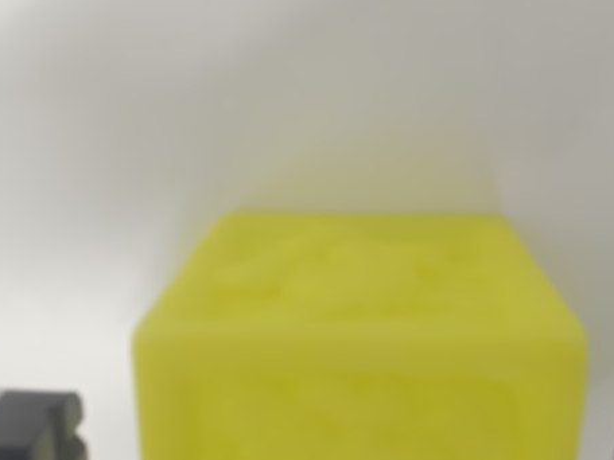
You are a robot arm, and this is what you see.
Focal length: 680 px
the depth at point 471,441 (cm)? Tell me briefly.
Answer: The camera sees point 471,441 at a depth of 7.8 cm.
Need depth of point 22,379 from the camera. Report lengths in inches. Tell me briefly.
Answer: The distance from the camera to point 22,379 is 5.5 in.
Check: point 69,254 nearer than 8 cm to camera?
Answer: No.
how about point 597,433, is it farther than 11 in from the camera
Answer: No.
